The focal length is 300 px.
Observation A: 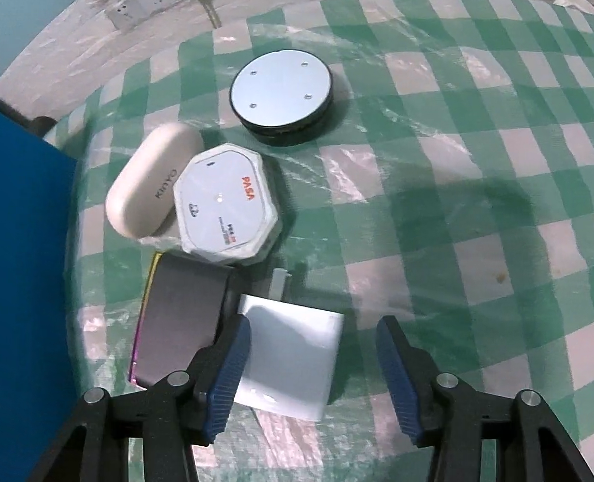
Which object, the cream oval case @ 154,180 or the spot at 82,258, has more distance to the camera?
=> the spot at 82,258
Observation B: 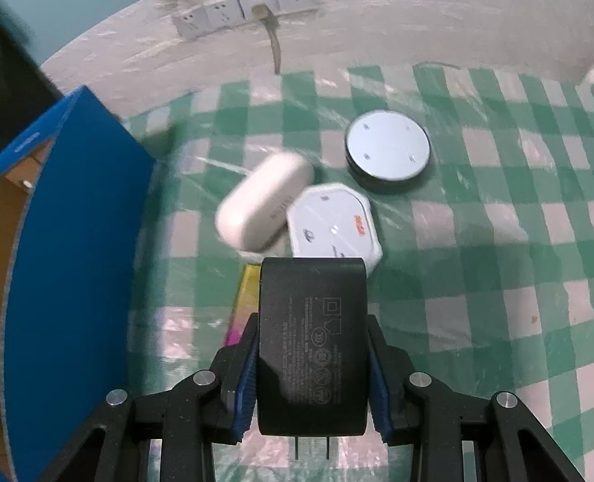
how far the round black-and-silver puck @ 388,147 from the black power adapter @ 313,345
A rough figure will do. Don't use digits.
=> thirteen centimetres
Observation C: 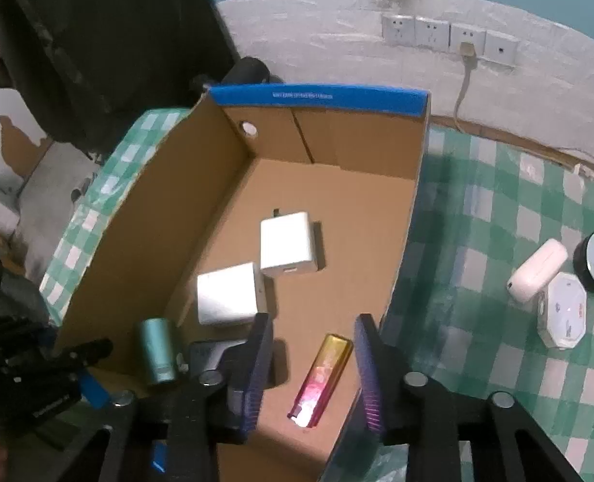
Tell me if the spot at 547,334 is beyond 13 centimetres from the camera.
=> yes
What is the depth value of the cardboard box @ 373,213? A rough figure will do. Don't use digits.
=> twenty-nine centimetres
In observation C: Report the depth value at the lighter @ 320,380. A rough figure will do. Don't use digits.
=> twenty-two centimetres
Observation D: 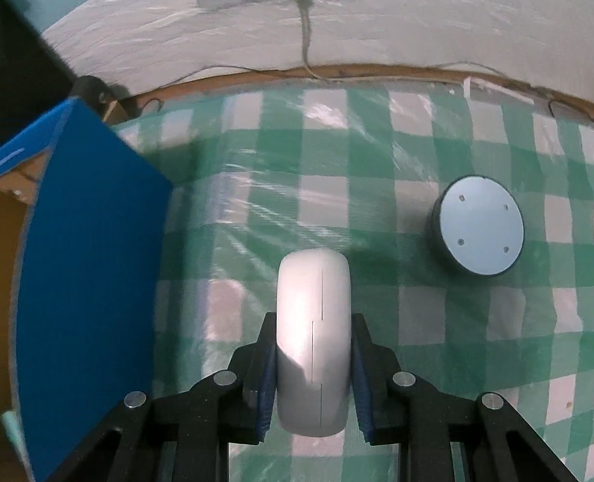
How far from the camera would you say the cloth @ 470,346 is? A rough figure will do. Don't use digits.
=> fourteen centimetres
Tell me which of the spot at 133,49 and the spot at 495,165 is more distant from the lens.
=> the spot at 133,49
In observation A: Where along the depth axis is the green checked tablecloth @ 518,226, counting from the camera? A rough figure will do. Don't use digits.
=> fourteen centimetres
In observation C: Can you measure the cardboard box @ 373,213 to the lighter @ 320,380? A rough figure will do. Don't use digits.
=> seventeen centimetres
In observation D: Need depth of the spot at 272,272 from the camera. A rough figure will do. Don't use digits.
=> seventeen centimetres
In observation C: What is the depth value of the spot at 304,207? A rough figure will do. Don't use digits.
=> thirty-one centimetres
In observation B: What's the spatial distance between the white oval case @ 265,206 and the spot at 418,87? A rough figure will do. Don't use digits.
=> seventeen centimetres
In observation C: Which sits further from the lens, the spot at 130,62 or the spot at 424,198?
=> the spot at 130,62
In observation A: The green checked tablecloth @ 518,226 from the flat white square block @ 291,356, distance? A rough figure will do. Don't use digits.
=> fourteen centimetres
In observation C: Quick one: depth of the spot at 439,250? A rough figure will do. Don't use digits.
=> twenty-five centimetres
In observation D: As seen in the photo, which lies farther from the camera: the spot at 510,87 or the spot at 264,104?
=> the spot at 510,87
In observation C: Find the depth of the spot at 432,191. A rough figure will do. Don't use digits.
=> twenty-seven centimetres
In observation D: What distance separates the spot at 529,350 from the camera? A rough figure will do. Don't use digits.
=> thirteen centimetres
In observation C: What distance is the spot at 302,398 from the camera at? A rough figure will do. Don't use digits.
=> twenty-two centimetres
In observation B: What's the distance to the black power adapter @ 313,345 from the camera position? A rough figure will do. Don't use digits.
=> ten centimetres
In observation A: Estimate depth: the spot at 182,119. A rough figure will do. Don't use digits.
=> nineteen centimetres
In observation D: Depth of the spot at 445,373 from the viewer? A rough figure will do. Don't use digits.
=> fourteen centimetres
